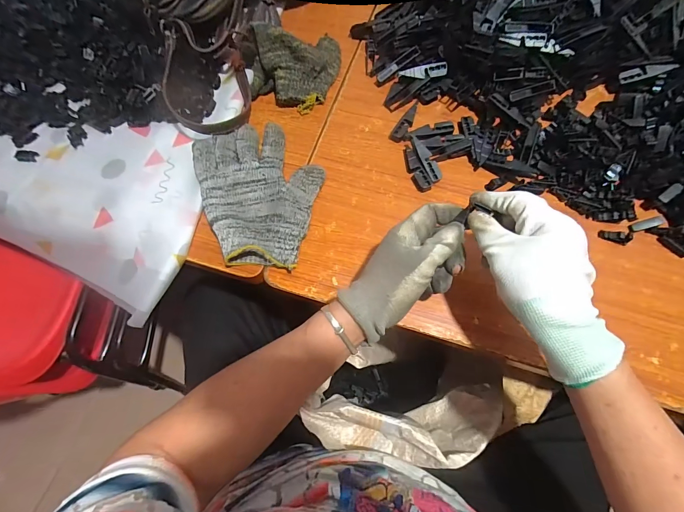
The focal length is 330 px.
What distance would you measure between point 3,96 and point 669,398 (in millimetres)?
896

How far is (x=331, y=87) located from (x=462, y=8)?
199mm

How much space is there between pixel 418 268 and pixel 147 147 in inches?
15.41

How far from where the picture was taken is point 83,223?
40.6 centimetres

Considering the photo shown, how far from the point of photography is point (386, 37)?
46.9 cm

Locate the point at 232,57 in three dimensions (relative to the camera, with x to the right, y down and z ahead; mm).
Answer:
(-146, -267, 448)

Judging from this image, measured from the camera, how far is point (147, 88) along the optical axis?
17.86 inches

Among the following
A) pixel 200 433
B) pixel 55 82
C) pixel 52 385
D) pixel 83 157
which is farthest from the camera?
pixel 52 385

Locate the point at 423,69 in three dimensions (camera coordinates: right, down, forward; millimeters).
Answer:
(110, -249, 438)

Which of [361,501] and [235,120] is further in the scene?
[235,120]

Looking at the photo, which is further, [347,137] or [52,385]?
[52,385]

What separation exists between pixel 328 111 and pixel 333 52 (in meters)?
0.09

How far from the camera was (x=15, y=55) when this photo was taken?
0.49 m

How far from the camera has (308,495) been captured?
1.027 feet

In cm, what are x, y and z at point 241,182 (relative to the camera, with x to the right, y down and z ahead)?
(-12.1, -8.9, 40.4)

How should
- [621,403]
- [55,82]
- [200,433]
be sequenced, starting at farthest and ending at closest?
[55,82] → [200,433] → [621,403]

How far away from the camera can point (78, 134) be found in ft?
1.50

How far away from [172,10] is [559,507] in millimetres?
801

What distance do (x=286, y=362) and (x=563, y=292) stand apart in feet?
0.75

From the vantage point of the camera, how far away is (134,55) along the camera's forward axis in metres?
0.46

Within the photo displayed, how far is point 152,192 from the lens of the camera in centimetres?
41.1

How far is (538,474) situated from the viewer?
414mm

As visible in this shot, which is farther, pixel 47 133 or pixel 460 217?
pixel 47 133
